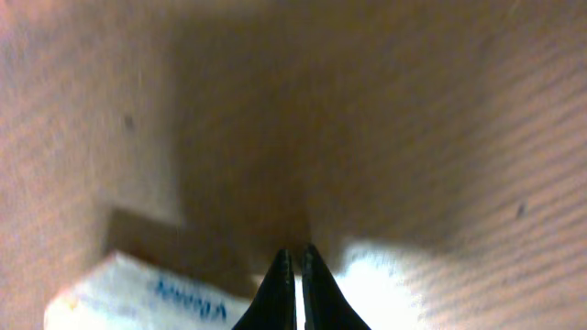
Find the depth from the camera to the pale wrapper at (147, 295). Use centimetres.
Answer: approx. 10.2cm
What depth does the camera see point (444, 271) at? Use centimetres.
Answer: approx. 9.8cm
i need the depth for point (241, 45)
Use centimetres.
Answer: approx. 8.7cm
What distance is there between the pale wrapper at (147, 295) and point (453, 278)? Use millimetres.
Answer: approx. 104mm
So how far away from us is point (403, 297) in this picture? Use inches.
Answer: approx. 3.9in
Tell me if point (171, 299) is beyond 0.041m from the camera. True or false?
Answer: true
